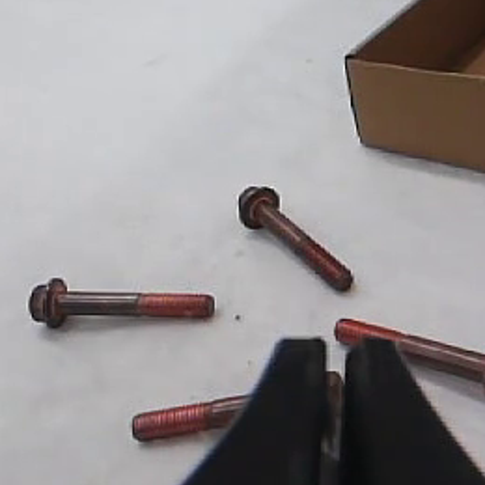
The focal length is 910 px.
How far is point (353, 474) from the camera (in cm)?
9.9
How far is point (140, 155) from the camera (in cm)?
47.9
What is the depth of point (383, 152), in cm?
44.4
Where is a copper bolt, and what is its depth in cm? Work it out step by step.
Pixel: (53, 301)
Edges: (28, 303), (213, 303)
Apparent size = 213 - 28 = 185 px
Real size ≈ 7.5 cm
Depth = focal length · real size / apparent size = 910 · 7.5 / 185 = 36.9 cm
